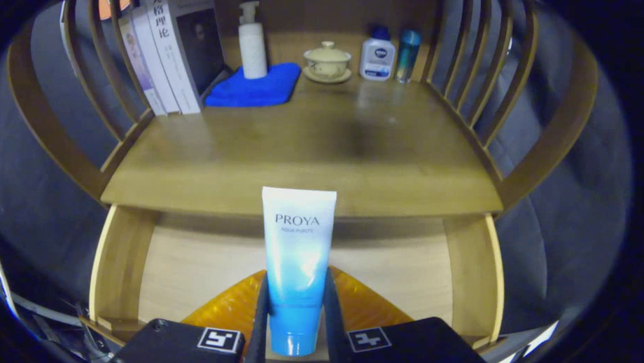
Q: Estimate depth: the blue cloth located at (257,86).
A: 0.326 m
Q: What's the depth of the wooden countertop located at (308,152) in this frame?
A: 0.258 m
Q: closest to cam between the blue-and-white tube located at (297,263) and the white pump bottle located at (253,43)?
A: the blue-and-white tube
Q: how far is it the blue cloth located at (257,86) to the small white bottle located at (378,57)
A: 0.229 m
